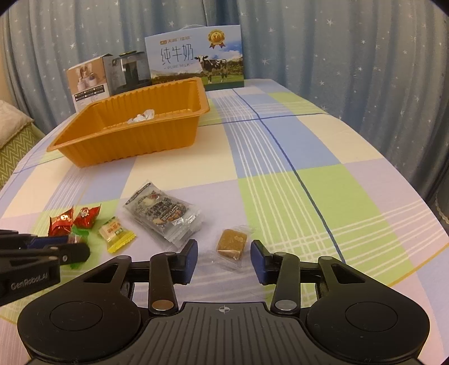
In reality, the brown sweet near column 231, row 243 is 0.02 meters wide.
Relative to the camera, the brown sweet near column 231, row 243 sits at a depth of 0.17 meters.
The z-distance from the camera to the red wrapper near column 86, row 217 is 0.19 meters.
